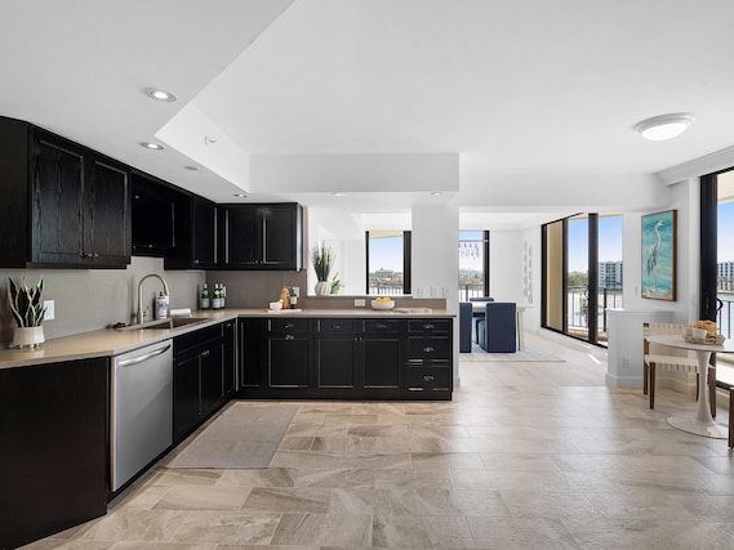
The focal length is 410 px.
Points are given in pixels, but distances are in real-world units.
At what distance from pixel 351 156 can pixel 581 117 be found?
210 centimetres

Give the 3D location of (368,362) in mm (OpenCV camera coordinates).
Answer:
(17, 943, 4364)

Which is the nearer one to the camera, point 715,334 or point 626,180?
point 715,334

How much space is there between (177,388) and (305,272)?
223 centimetres

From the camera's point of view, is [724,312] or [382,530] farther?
[724,312]

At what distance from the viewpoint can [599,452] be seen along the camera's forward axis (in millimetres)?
3073

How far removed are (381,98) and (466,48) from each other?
2.56 ft

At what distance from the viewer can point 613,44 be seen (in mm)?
2106

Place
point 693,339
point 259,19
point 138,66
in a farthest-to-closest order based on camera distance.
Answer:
point 693,339 → point 138,66 → point 259,19

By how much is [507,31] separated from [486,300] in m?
6.67

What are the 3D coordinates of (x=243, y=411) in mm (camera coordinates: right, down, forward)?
(-1226, 1358, 4054)

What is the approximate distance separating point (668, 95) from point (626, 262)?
3398 mm

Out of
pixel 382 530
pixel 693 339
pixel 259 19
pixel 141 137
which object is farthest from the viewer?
pixel 693 339

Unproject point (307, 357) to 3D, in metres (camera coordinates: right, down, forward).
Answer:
(-0.64, 0.89, 4.39)

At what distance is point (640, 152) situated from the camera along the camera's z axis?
4017mm

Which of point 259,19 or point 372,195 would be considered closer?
point 259,19

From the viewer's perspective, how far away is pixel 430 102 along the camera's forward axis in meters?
2.87

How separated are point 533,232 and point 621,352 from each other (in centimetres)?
443

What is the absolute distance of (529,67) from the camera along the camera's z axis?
7.73 feet

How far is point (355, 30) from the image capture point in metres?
2.01

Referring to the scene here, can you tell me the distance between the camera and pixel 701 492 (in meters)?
2.50

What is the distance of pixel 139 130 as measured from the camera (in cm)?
252

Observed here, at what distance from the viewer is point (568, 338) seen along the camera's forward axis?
750cm
